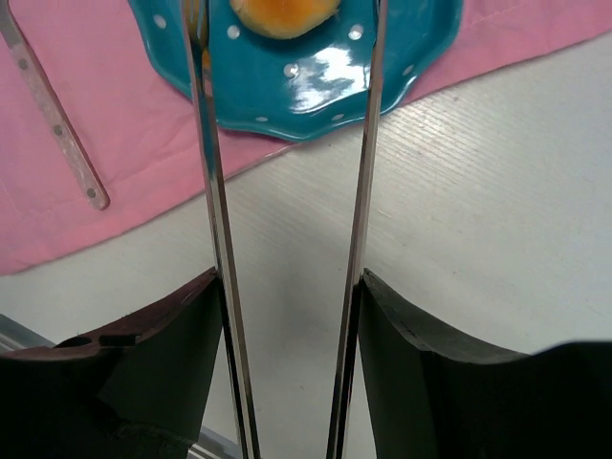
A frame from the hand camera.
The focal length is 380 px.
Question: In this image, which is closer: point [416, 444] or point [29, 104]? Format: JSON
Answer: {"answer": "point [416, 444]"}

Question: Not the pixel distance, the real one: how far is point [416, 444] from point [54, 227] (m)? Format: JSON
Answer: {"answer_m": 0.281}

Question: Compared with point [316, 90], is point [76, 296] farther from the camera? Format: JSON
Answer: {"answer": true}

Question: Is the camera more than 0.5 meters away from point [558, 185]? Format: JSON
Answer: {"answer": false}

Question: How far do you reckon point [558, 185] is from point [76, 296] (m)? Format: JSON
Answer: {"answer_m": 0.341}

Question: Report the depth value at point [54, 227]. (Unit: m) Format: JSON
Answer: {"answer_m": 0.264}

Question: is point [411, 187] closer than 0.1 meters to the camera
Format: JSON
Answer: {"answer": false}

